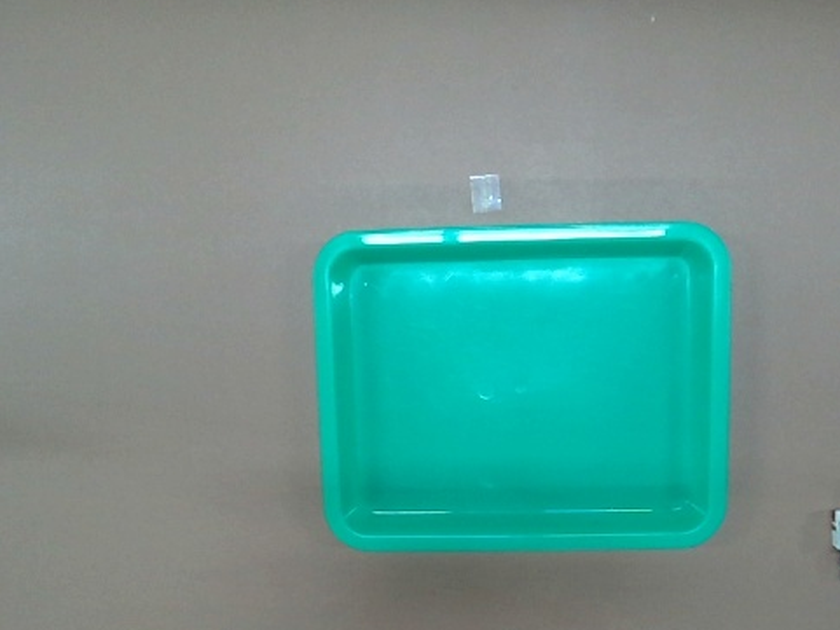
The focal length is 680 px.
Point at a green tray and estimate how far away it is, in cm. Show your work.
Pixel: (526, 377)
Opposite edges: (320, 393), (727, 383)
Size in the image = √((727 − 320)² + (393 − 383)²) = 407 px
Physical size ≈ 32.8 cm
Distance = focal length × physical size ÷ size in the image = 680 × 32.8 ÷ 407 = 54.8 cm
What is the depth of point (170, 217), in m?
0.571
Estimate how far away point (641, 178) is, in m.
0.553
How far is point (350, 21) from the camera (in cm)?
54.4
